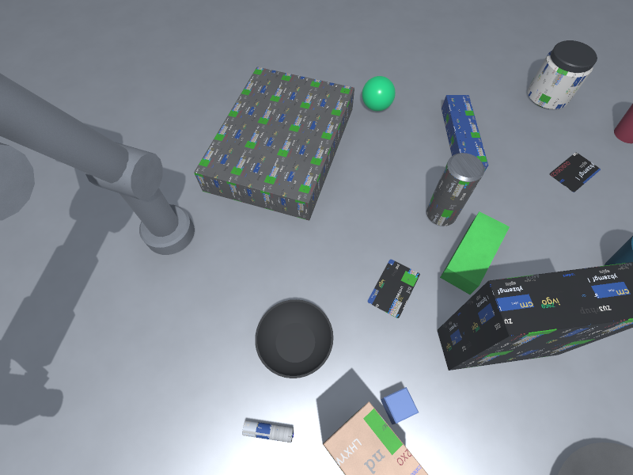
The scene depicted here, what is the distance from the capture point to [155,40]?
90.4 centimetres

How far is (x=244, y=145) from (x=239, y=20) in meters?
0.47

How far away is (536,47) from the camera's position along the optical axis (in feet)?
2.90

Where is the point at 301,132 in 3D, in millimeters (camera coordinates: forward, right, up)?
(685, -26, 189)

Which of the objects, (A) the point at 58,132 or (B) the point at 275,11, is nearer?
(A) the point at 58,132

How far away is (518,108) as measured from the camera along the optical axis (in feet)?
2.58

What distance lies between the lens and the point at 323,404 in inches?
20.53

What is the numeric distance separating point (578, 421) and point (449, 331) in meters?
0.21

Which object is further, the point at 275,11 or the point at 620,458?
the point at 275,11

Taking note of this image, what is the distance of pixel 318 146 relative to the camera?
669mm

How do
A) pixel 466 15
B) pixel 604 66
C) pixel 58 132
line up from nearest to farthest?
pixel 58 132 < pixel 604 66 < pixel 466 15

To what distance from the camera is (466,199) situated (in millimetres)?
584

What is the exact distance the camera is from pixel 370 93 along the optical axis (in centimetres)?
73.9

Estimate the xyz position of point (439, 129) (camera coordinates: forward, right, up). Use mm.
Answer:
(762, 248, 217)

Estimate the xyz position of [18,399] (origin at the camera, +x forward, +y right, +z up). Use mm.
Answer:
(527, -415, -225)

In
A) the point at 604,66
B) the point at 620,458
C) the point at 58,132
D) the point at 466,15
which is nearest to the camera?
the point at 58,132

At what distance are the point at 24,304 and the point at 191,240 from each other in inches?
10.57

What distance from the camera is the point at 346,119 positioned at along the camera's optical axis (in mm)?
754

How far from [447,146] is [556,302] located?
43.3 centimetres

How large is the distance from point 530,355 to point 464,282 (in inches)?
5.08

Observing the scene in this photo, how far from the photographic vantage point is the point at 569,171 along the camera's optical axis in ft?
2.32

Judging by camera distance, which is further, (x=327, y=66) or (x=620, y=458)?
(x=327, y=66)

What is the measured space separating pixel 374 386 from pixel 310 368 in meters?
0.09
